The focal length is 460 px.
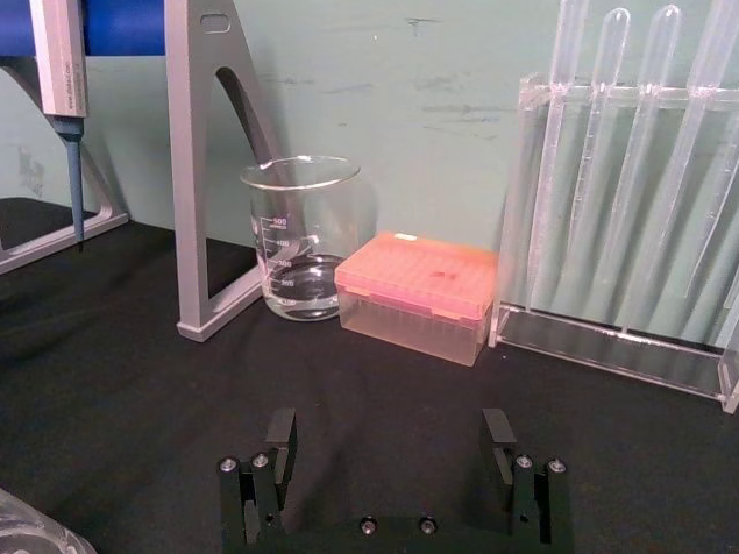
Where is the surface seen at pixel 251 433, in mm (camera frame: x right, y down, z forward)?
(-72, 96, 279)

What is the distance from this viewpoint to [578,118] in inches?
12.39

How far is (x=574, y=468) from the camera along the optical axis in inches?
9.83

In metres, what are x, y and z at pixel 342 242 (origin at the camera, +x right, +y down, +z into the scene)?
(-0.021, -0.027, 0.365)

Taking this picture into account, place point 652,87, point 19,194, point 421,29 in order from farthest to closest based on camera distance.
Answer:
1. point 19,194
2. point 421,29
3. point 652,87

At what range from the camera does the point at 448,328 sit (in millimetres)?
321

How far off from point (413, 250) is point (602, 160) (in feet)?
0.50

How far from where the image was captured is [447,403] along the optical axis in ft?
0.98

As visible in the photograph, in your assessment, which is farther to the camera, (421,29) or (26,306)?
(26,306)

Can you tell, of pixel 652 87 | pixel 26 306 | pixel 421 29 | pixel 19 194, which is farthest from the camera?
pixel 19 194

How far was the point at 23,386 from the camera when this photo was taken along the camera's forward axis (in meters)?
0.32

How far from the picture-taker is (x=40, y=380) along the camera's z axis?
0.33 metres

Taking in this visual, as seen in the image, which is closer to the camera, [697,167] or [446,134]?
[697,167]

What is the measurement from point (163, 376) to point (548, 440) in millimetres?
261

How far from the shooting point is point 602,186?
1.068 feet

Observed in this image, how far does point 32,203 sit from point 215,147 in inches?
15.79

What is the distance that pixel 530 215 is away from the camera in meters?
0.35

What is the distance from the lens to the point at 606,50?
277mm

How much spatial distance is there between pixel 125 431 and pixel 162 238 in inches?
12.44

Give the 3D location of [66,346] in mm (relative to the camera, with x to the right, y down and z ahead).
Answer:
(-241, 55, 361)

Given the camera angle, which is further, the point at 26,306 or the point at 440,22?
the point at 26,306

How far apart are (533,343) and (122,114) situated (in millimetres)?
505

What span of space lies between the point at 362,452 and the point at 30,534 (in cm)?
15.5
